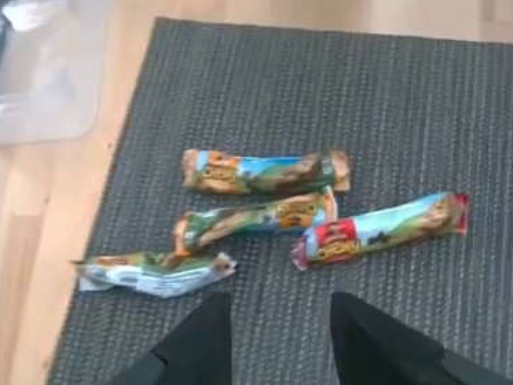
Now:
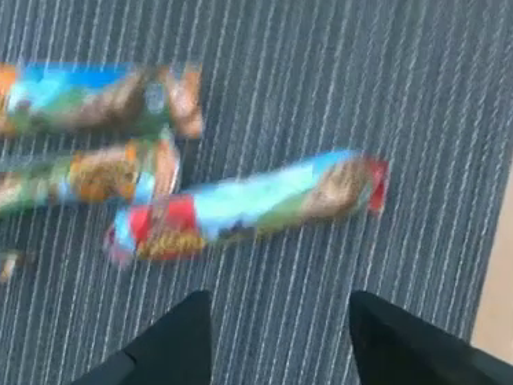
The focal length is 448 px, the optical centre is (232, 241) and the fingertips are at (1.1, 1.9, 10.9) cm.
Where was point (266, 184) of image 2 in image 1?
[394, 211]
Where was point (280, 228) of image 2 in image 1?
[405, 238]
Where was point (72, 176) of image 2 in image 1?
[278, 211]
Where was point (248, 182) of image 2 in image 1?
[381, 211]
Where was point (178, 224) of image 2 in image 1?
[344, 234]
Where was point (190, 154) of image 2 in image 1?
[340, 202]
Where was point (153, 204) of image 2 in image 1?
[327, 223]
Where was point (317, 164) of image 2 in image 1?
[422, 200]
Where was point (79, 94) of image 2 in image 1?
[280, 165]
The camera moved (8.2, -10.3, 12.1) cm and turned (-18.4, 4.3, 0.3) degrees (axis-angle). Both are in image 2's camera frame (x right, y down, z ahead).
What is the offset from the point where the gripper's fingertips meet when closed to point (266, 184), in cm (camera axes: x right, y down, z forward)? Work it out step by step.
Match in image 1: (394, 211)
Lens distortion: small
Without the rotation = (394, 211) rotated by (18.4, -4.3, -0.3) degrees = (367, 60)
Parallax in y = 60 - 184 = -124 px
Pixels from centre = 60 - 241 = -181 px
Depth = (focal length * move down - pixels from centre * move ahead) / parallax = (448 * (-10.3) - (-181) * 12.1) / (-124) = (-4614.4 - (-2190.1)) / (-124) = -2424.3 / (-124) = 19.6 cm
Right of the camera = (x - centre x) * depth / focal length = (266 - 232) * 19.6 / 448 = 1.5 cm
Down from the camera = (y - centre y) * depth / focal length = (184 - 241) * 19.6 / 448 = -2.5 cm
From the fingertips = (right, down, depth) - fingertips = (1.5, -2.5, 19.6) - (1.1, 1.9, 10.9) = (0.4, -4.4, 8.7) cm
If I closed now, would that point be between the fingertips? no
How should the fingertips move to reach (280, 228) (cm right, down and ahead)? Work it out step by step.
Match in image 1: (405, 238)
Lens distortion: small
Without the rotation = (405, 238) rotated by (18.4, -4.3, -0.3) degrees = (375, 90)
Parallax in y = 90 - 228 = -138 px
Pixels from centre = 90 - 241 = -151 px
Depth = (focal length * move down - pixels from centre * move ahead) / parallax = (448 * (-10.3) - (-151) * 12.1) / (-138) = (-4614.4 - (-1827.1)) / (-138) = -2787.3 / (-138) = 20.2 cm
Right of the camera = (x - centre x) * depth / focal length = (280 - 232) * 20.2 / 448 = 2.2 cm
Down from the camera = (y - centre y) * depth / focal length = (228 - 241) * 20.2 / 448 = -0.6 cm
From the fingertips = (right, down, depth) - fingertips = (2.2, -0.6, 20.2) - (1.1, 1.9, 10.9) = (1.1, -2.5, 9.3) cm
If I closed now, would that point be between the fingertips? no
